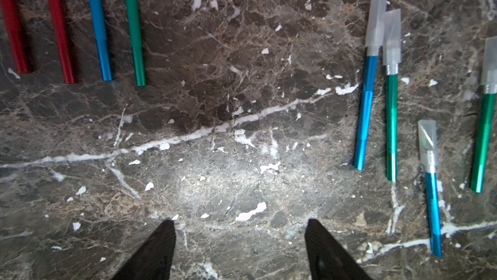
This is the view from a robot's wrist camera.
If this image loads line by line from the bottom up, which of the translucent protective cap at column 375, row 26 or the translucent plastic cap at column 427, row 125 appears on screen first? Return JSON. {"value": "the translucent plastic cap"}
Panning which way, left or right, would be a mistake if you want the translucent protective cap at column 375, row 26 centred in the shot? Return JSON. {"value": "left"}
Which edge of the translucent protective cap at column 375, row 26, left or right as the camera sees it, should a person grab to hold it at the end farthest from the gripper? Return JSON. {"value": "right"}
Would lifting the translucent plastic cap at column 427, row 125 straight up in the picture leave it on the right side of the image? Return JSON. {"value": "yes"}
